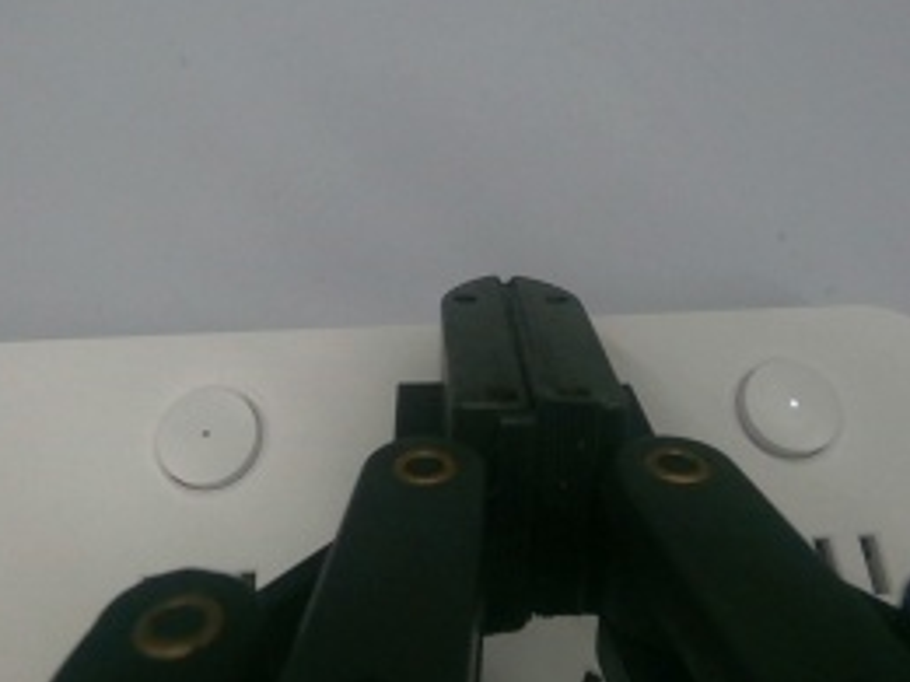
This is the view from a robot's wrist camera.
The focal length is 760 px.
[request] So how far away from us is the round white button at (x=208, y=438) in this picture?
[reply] It's 106mm away.
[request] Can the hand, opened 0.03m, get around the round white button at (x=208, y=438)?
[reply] Yes
